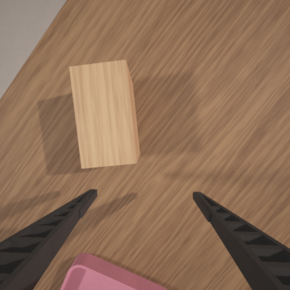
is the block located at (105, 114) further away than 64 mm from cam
Yes.
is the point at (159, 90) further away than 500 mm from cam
No.
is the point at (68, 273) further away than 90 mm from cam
Yes.
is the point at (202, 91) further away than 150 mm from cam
Yes.
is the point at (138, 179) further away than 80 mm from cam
Yes.
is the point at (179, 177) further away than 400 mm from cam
No.
